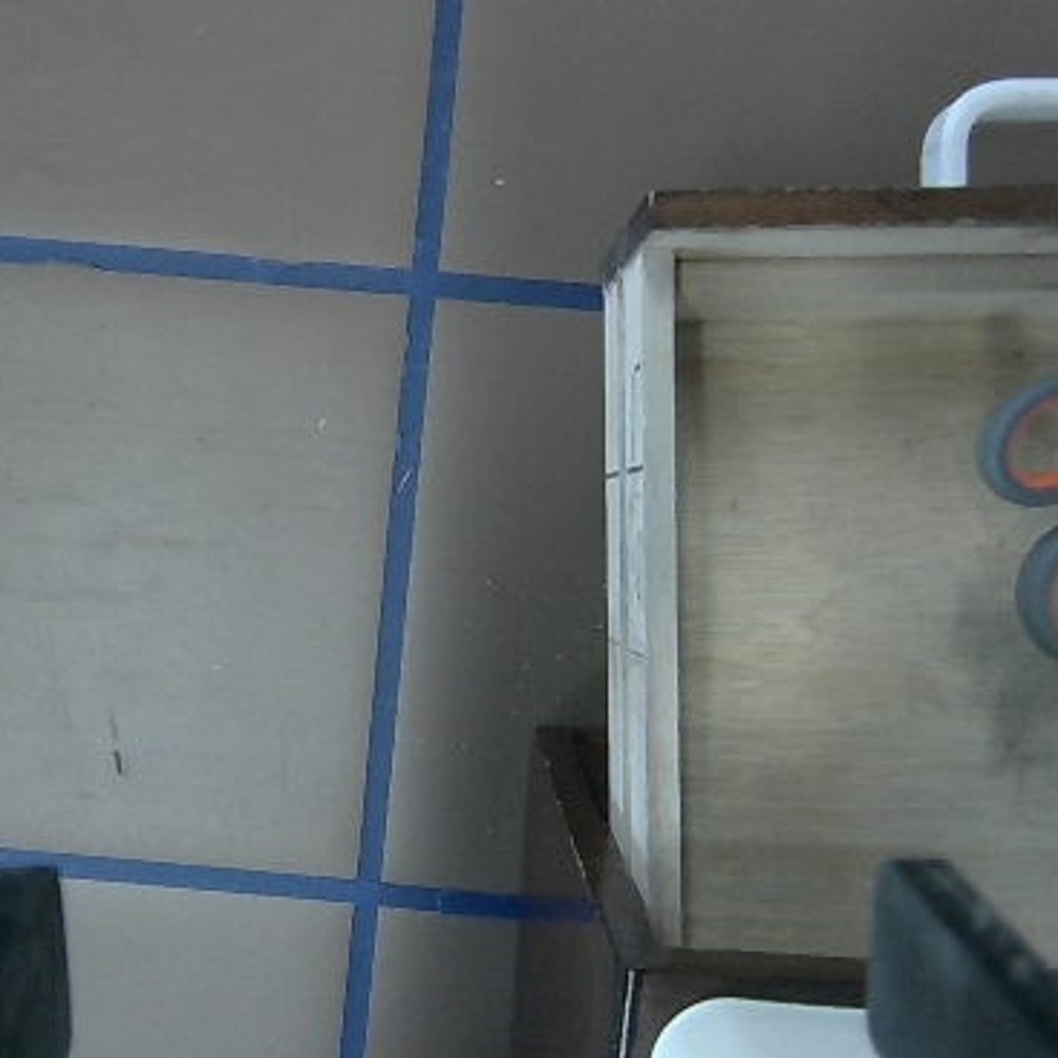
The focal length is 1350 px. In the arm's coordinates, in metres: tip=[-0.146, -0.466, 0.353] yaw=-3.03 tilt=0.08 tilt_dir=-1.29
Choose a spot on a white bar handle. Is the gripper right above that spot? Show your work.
White bar handle: at (1013, 99)
Spot straight below the gripper: (438, 534)
Offset right in the picture: about 0.150 m
Offset up in the picture: about 0.127 m
Picture right, in the arm's axes = (cos(yaw), sin(yaw)) = (cos(-3.03), sin(-3.03)) = (-0.994, -0.111)
Picture up, in the arm's axes = (-sin(yaw), cos(yaw)) = (0.111, -0.994)
Move = offset right * picture right + offset up * picture up = 0.150 * (-0.994, -0.111) + 0.127 * (0.111, -0.994) = (-0.135, -0.143) m
Target = tip + move = (-0.146, -0.466) + (-0.135, -0.143) = (-0.281, -0.609) m
Length of the move = sqrt((-0.135)^2 + (-0.143)^2) = 0.197 m
Lined up (within 0.02 m)? 0.197 >= 0.02, so no
